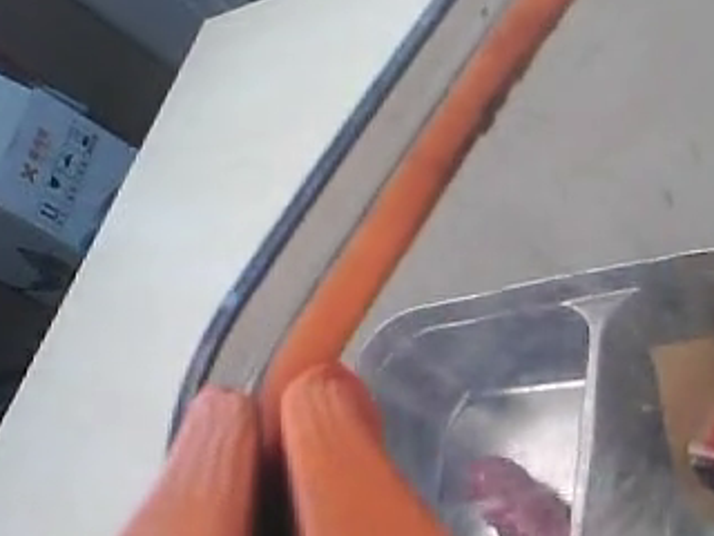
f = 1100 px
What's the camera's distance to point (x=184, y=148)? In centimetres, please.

98 cm.

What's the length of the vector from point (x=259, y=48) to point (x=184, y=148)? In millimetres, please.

115 mm.

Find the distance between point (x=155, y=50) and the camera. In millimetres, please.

1800 mm.

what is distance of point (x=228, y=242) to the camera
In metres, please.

0.83 m.

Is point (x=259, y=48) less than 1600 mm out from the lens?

Yes.

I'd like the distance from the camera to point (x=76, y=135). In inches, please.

64 in.

